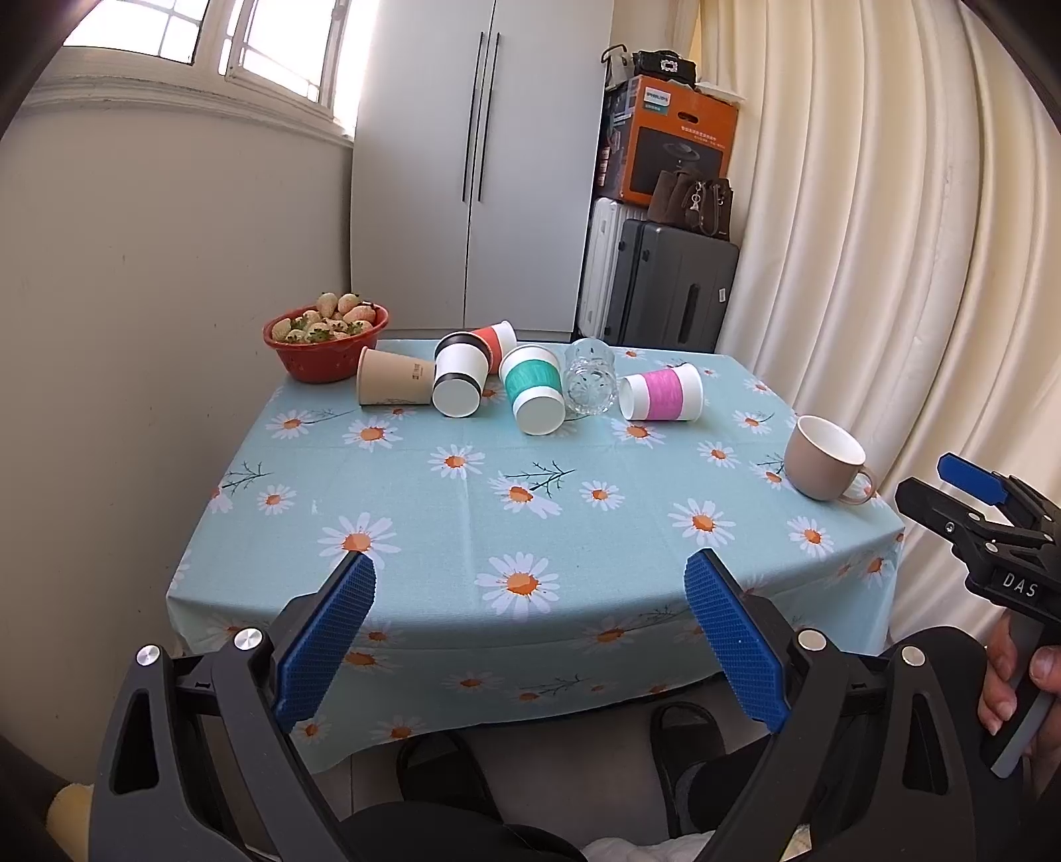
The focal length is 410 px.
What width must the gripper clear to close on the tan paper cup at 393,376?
around 0.060 m
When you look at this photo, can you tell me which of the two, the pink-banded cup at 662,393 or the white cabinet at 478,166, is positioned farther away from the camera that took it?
the white cabinet
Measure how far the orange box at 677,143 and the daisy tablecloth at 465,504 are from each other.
around 1.550 m
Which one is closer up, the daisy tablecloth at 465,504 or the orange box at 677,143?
the daisy tablecloth
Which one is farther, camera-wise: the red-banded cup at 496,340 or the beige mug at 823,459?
the red-banded cup
